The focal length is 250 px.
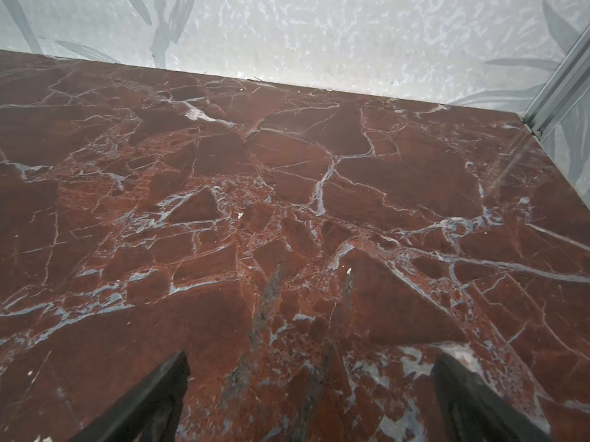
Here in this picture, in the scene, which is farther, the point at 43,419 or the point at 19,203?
the point at 19,203

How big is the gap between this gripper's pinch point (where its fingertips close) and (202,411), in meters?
0.084

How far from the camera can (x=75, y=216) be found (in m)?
0.215

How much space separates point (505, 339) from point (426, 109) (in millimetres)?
289

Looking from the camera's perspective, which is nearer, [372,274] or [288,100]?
[372,274]

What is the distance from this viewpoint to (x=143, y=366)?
15.1 cm

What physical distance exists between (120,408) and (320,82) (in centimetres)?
42.6

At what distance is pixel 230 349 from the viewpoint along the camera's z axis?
0.157 meters

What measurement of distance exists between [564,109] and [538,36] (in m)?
0.102

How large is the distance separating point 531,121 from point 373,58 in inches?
9.93

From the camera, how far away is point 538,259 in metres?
0.202

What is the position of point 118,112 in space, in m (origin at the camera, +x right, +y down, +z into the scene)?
(-0.209, -0.120, 0.309)

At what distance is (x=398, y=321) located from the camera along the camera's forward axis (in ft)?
0.553

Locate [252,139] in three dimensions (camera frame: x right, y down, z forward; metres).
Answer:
(-0.047, -0.086, 0.287)

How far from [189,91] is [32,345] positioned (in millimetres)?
302

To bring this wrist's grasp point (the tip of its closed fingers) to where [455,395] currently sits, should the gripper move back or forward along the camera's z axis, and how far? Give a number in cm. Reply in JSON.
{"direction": "back", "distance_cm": 1.7}

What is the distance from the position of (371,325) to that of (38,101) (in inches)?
17.23

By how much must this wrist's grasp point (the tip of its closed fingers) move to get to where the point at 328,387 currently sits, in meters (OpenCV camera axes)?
(0.016, 0.041, 0.051)

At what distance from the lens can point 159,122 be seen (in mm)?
300

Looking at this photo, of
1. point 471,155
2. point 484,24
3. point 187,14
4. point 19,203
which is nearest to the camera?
point 19,203

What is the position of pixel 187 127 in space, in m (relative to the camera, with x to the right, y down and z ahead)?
(-0.124, -0.101, 0.296)

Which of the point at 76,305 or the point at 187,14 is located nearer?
the point at 76,305

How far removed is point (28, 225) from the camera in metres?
0.209

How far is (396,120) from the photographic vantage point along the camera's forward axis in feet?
1.063

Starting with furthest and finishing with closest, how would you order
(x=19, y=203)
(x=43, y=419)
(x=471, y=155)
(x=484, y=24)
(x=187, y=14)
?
(x=187, y=14)
(x=484, y=24)
(x=471, y=155)
(x=19, y=203)
(x=43, y=419)

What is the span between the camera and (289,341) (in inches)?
6.31

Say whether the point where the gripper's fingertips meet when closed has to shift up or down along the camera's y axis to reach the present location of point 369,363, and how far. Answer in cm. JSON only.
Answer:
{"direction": "down", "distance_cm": 3.2}
